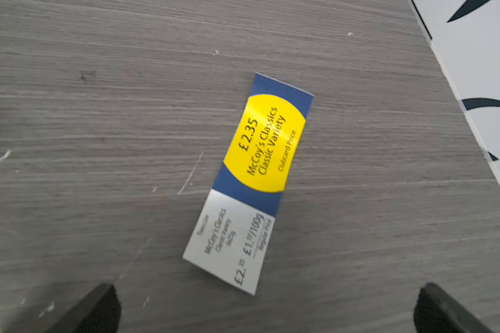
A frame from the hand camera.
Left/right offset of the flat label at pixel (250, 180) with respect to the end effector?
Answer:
1.4 cm to the left
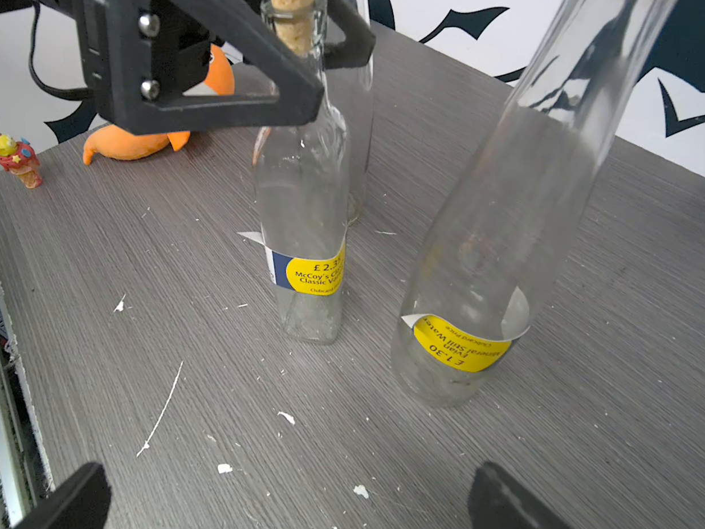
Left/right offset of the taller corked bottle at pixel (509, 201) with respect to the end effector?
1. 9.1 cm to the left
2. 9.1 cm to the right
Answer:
2
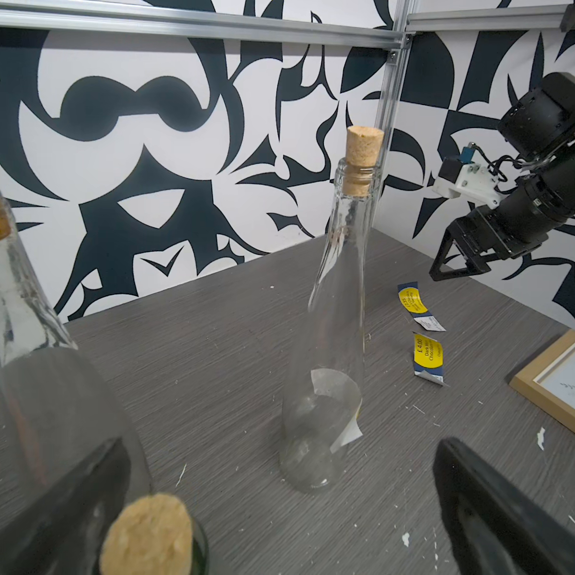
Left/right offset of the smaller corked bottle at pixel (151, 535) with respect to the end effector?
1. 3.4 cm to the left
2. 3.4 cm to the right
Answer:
1
